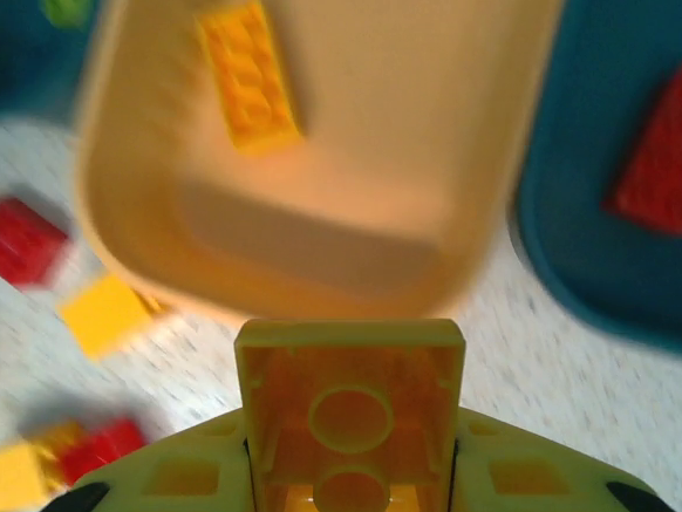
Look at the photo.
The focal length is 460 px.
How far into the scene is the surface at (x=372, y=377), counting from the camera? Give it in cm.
6.4cm.
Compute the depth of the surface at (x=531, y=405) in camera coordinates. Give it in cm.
22.1cm.
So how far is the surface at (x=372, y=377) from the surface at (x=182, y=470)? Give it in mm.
31mm.
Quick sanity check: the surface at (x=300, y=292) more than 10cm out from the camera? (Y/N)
Y.
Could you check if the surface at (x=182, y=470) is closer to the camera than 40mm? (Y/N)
N.
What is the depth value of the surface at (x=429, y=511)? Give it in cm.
6.0cm.
